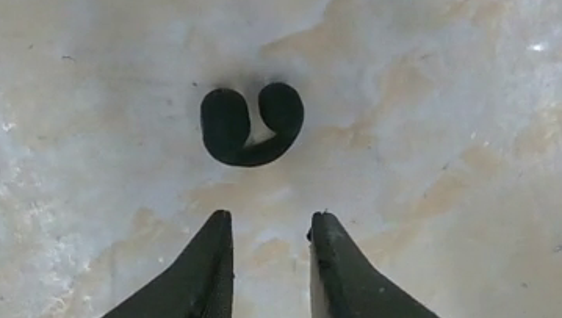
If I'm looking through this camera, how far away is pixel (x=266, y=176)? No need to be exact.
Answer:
It's 19 centimeters away.
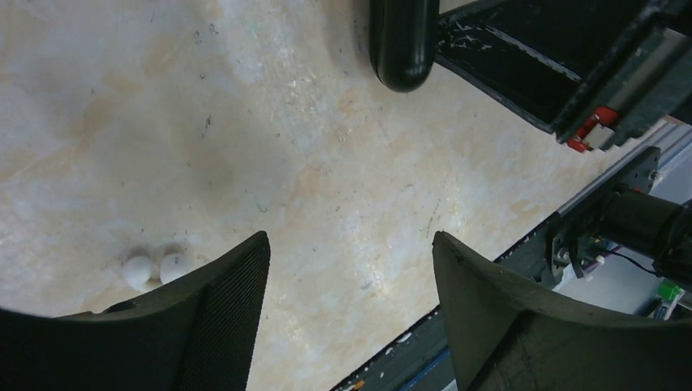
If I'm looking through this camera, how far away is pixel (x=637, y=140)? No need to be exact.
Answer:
It's 40 centimeters away.
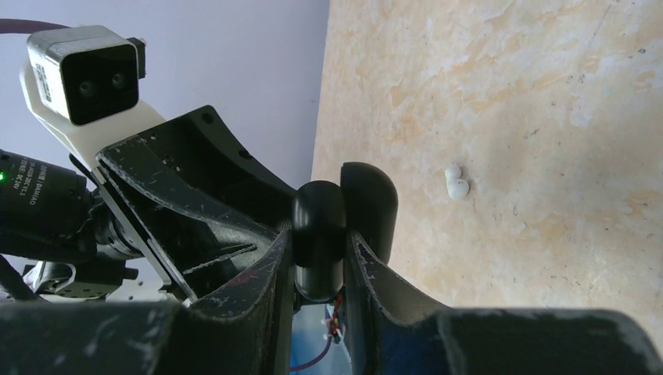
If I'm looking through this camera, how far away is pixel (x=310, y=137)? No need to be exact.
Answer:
It's 76 centimeters away.
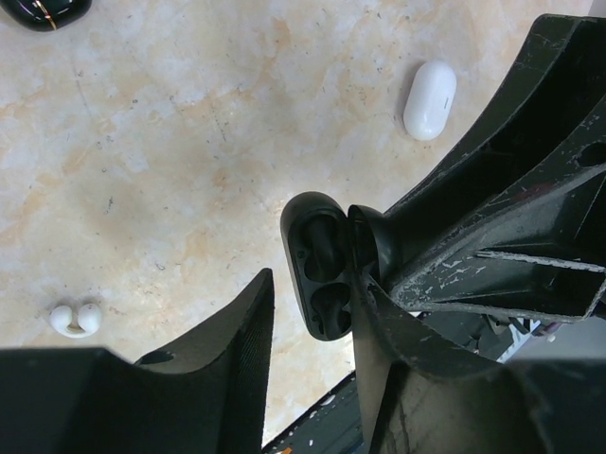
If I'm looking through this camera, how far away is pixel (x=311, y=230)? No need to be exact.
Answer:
It's 14 centimeters away.
